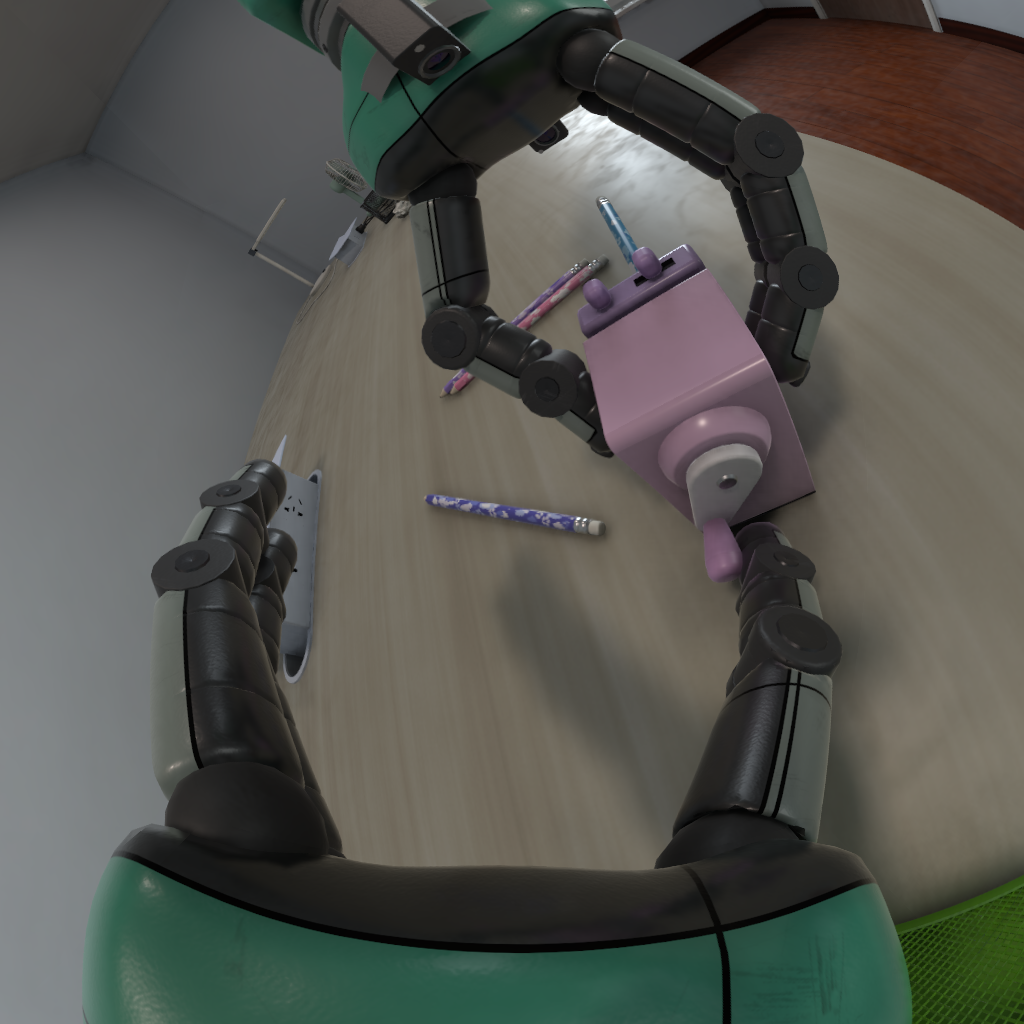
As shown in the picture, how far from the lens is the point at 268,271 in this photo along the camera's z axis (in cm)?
205.7

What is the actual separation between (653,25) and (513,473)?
3278 millimetres

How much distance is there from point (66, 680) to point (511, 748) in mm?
1038

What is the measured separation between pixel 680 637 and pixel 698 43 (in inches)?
138.05

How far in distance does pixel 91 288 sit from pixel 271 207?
139.7 centimetres

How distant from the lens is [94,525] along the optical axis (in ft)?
2.614

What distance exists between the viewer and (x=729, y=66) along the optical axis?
1450mm

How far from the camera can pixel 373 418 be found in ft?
1.518

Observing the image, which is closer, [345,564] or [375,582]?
[375,582]

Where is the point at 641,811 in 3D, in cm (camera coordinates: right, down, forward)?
(4.8, 11.2, 13.9)

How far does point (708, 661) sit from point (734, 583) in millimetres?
30

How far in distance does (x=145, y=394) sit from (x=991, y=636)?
1.737 m

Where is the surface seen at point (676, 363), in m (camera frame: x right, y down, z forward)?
(0.042, -0.038, 0.106)

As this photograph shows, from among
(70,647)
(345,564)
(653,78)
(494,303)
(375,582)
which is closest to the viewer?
(653,78)

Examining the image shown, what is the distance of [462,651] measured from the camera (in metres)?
0.239

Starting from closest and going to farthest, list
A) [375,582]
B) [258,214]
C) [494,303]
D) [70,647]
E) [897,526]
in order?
[897,526] < [375,582] < [494,303] < [70,647] < [258,214]

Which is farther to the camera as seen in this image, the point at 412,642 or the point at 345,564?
the point at 345,564

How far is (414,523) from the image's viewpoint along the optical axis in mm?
321

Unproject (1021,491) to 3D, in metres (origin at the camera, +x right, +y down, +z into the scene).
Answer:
(0.164, -0.007, 0.078)

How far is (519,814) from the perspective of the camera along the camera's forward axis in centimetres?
17.4

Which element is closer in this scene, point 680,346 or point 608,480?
point 680,346

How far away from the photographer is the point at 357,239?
116.7 centimetres

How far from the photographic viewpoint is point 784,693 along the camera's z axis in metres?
0.061
